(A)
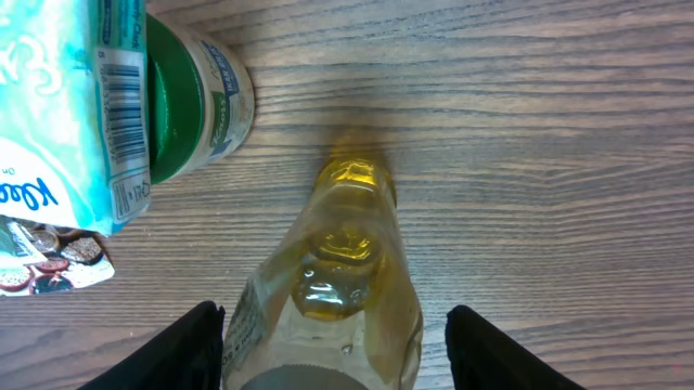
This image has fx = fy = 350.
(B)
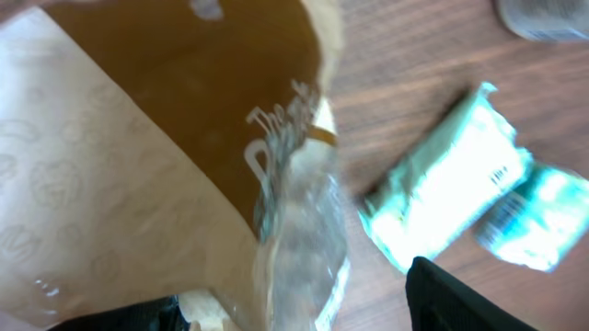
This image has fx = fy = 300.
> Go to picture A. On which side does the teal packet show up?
left
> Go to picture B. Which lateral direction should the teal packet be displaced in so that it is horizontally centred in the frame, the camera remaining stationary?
left
